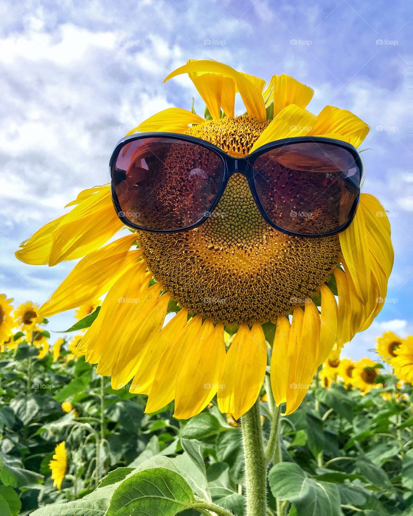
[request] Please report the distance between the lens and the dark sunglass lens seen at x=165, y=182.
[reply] ~41.3 cm
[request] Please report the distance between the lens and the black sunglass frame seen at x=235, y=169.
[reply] ~40.0 cm
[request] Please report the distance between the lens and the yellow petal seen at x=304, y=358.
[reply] ~40.0 cm
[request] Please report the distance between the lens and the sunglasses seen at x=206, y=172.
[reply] ~40.2 cm
